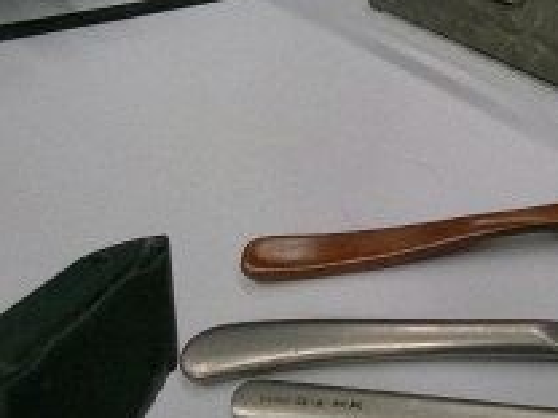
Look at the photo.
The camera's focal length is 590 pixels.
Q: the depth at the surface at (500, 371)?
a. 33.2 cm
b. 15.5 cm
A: b. 15.5 cm
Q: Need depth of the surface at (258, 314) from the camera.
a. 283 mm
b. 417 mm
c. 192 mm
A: c. 192 mm
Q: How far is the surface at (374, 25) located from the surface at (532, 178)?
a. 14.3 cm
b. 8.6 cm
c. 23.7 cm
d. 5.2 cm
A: a. 14.3 cm
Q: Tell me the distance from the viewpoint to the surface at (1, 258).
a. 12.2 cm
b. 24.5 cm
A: b. 24.5 cm
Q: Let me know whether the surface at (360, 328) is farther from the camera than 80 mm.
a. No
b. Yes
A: b. Yes
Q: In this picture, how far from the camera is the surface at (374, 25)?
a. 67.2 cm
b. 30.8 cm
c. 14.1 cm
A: b. 30.8 cm
